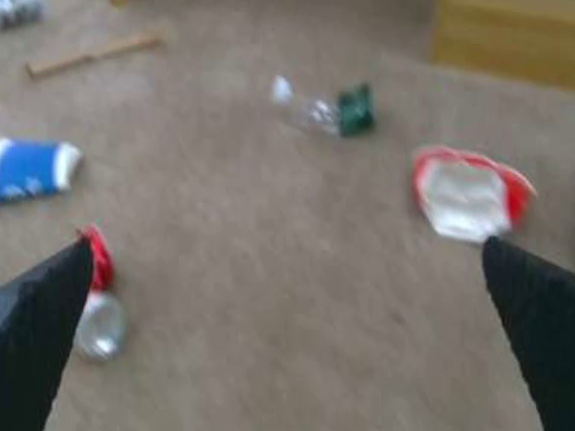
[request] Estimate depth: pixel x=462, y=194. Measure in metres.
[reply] 0.579
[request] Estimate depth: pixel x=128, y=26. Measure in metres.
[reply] 0.966
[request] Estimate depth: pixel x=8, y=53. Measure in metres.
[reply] 0.893
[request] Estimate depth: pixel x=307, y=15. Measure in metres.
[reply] 1.003
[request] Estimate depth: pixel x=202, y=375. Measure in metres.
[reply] 0.463
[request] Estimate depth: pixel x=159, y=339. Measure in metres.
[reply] 0.490
